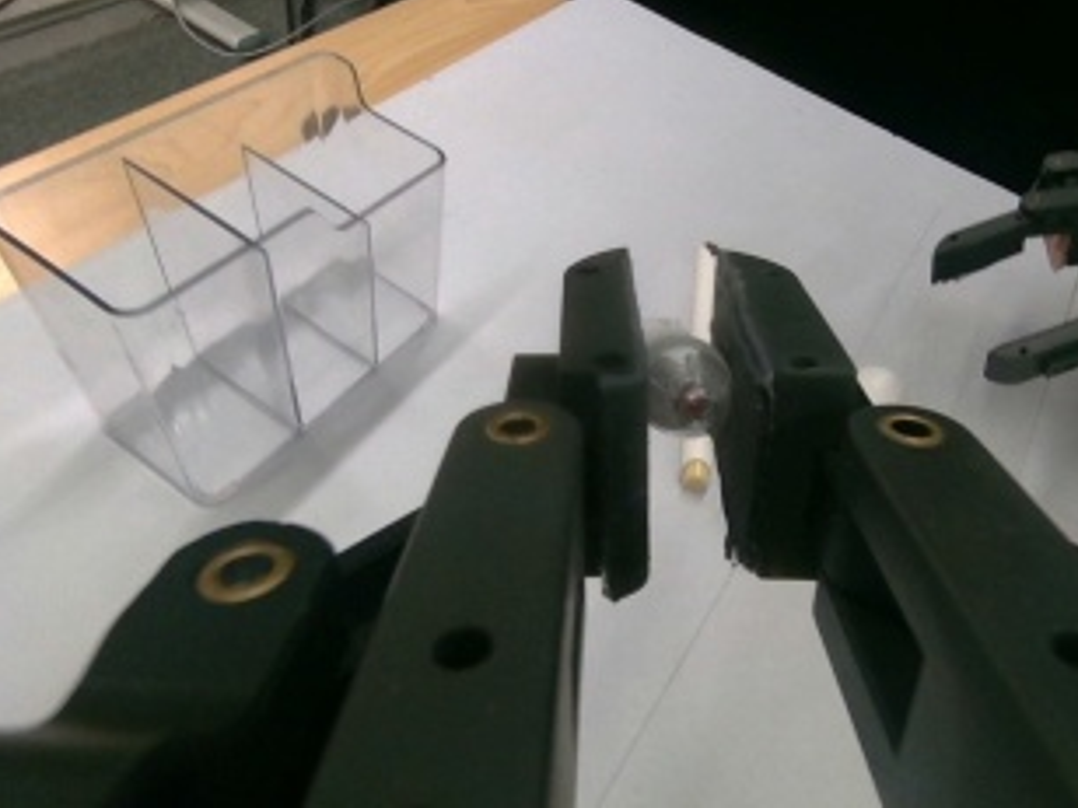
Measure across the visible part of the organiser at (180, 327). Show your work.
Real span ≈ 11.3 cm
Edges: (168, 117), (338, 398)
Apparent span = sqrt((338 - 168)^2 + (398 - 117)^2) = 328 px
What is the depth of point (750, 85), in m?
0.526
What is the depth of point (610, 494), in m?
0.090
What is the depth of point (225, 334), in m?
0.224
